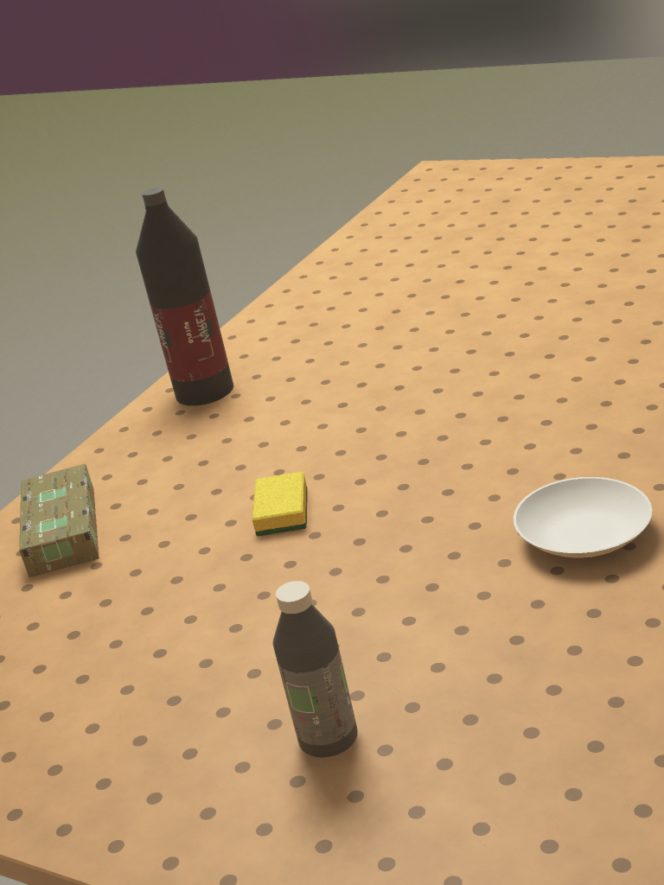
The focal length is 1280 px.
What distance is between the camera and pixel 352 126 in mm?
5394

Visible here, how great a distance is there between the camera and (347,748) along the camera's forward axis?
46.06 inches

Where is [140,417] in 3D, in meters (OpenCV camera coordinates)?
(-0.278, -0.036, 1.850)

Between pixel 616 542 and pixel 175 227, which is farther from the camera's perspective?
pixel 175 227

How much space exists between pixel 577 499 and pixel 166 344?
0.669m

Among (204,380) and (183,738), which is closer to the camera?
(183,738)

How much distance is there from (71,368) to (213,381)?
1.954 metres

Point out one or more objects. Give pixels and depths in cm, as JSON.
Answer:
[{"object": "sponge", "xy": [280, 504], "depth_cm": 151.8}]

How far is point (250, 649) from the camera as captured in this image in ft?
4.351

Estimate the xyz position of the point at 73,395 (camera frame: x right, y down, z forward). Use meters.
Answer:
(-0.715, -0.131, 3.532)

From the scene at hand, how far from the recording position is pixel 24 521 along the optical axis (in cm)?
156.4

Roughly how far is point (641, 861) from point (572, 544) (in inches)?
17.19

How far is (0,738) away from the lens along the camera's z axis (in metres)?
1.275

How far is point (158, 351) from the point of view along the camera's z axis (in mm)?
3691

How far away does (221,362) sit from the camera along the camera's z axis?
1.842m

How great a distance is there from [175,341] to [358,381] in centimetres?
26.5

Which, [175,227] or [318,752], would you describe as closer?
[318,752]

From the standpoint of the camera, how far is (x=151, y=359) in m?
3.651
